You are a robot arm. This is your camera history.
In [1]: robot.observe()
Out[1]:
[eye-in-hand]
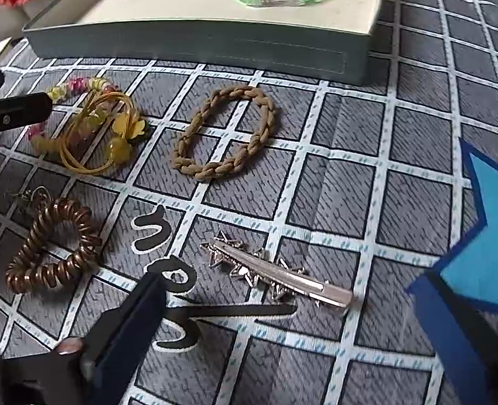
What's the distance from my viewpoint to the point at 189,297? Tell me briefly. That's 131 millimeters.
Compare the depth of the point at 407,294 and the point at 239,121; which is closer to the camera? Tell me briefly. The point at 407,294.
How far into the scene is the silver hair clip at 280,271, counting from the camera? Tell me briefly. About 129 millimeters.
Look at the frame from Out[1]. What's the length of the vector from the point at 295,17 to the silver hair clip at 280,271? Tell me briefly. About 177 millimeters apart.
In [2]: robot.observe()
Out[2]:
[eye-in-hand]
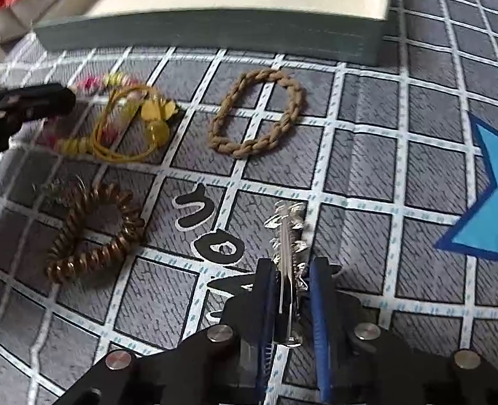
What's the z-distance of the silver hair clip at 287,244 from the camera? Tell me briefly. That's 135 millimeters.
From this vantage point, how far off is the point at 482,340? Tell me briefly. Somewhere near 109 millimeters.
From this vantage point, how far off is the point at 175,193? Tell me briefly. The point at 175,193 sits about 161 millimeters away.
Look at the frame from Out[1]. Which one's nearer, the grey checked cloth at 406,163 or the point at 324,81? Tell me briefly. The grey checked cloth at 406,163 is nearer the lens.
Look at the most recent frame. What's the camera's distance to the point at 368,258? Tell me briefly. 133 millimeters from the camera.
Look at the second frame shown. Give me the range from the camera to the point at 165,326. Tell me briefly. 135 millimeters or so.
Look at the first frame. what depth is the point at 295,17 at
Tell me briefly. The point at 295,17 sits about 207 millimeters away.
